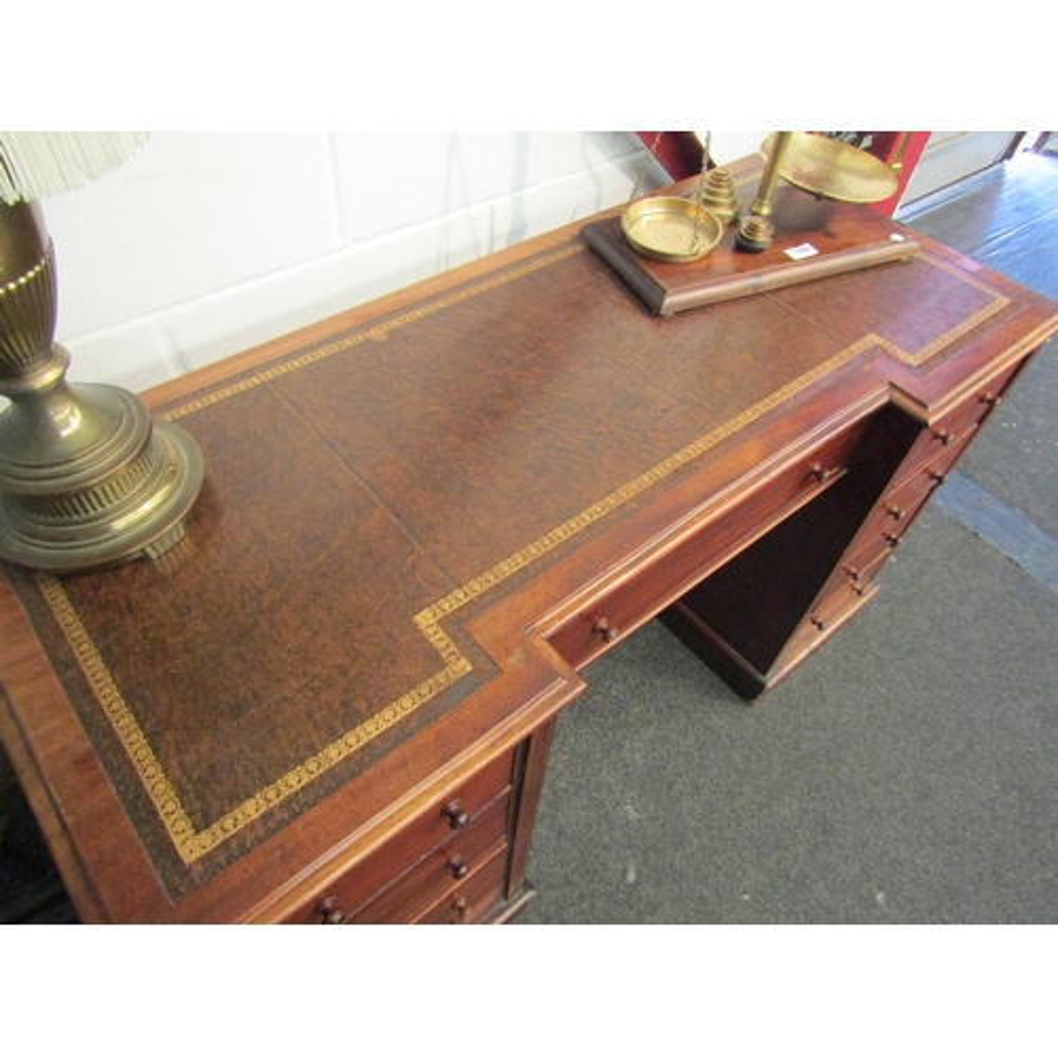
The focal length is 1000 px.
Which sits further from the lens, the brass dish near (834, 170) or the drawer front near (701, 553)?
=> brass dish
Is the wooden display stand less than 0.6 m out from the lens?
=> Nope
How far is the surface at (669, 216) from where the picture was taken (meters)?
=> 1.3
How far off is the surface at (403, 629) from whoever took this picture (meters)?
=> 0.9
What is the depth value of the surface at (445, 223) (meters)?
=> 1.3
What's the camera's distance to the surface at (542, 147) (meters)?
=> 1.4
